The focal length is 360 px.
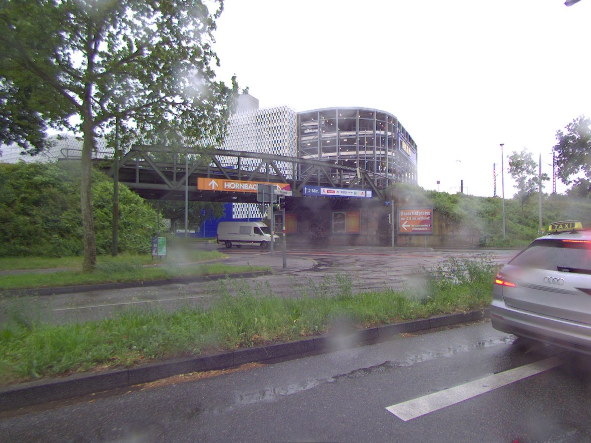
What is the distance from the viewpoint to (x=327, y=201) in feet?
152

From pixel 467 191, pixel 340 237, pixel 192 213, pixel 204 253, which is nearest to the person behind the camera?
pixel 204 253

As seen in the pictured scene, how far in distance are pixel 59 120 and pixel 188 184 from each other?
17750 mm

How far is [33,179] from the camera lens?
969 inches

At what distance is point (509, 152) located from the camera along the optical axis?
155 ft

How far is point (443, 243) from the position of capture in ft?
126

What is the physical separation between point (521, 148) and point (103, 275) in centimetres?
5044

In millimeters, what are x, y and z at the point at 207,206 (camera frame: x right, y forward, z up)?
(-15012, 63521, 2551)

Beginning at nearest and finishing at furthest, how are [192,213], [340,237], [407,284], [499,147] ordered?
[407,284]
[499,147]
[340,237]
[192,213]

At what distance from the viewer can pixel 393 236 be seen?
41026mm

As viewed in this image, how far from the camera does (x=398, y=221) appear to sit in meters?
40.7

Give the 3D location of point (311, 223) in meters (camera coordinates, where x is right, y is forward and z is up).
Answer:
(2.09, 46.06, -0.25)

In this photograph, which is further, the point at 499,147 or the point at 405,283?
the point at 499,147

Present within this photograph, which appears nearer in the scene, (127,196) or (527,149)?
(127,196)

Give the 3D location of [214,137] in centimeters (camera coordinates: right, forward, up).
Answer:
(-340, 1551, 338)

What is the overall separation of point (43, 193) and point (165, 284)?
17302 millimetres

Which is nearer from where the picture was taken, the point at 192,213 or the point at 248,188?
the point at 248,188

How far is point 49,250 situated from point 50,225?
2.47 m

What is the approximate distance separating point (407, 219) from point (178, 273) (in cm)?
3273

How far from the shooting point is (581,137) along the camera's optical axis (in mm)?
51934

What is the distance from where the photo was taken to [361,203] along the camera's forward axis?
4446 cm

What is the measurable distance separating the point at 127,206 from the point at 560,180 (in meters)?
61.7

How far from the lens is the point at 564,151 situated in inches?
2108
